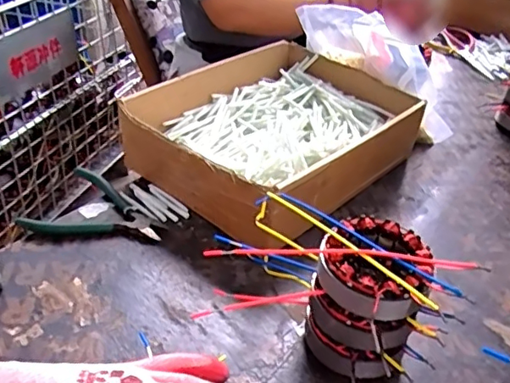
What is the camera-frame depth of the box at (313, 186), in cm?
68.3
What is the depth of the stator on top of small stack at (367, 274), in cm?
42.4
